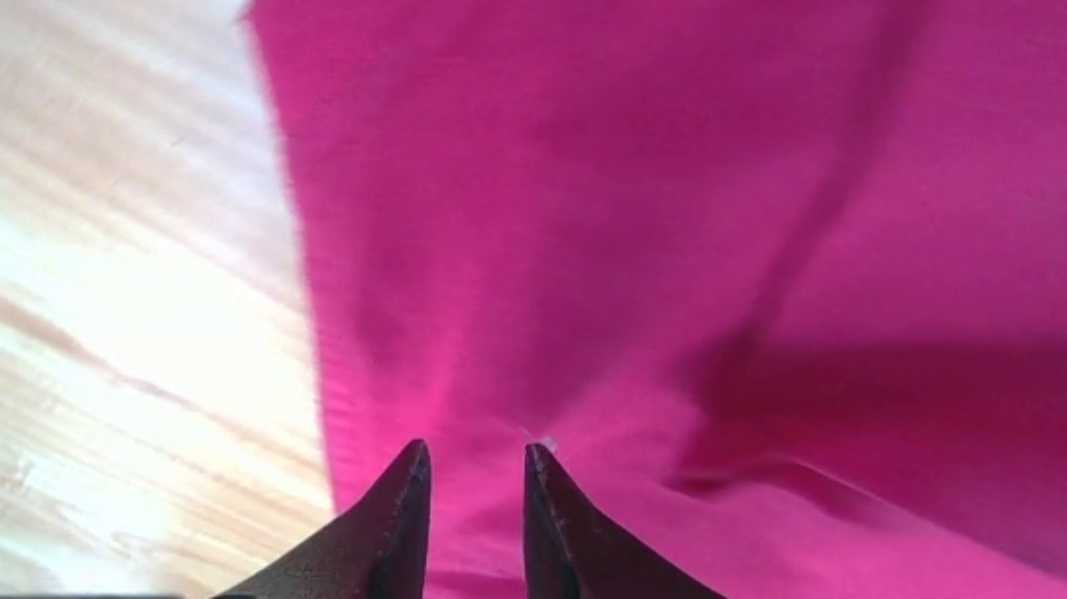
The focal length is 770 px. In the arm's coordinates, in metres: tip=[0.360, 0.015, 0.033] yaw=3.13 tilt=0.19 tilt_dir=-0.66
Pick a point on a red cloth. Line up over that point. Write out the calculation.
Red cloth: pixel (696, 183)
Spot straight below the gripper: (489, 395)
Gap right in the picture ≈ 0.032 m
Gap up in the picture ≈ 0.053 m
Picture right, in the arm's axes = (cos(yaw), sin(yaw)) = (cos(3.13), sin(3.13)) = (-1.000, 0.012)
Picture up, in the arm's axes = (-sin(yaw), cos(yaw)) = (-0.012, -1.000)
Move = gap right · picture right + gap up · picture up = 0.032 · (-1.000, 0.012) + 0.053 · (-0.012, -1.000) = (-0.033, -0.053) m
New position = tip + move = (0.360, 0.015) + (-0.033, -0.053) = (0.327, -0.038) m
Distance to move = √((-0.033)² + (-0.053)²) = 0.062 m
Already lined up (within 0.02 m)? 0.062 ≥ 0.02, so no
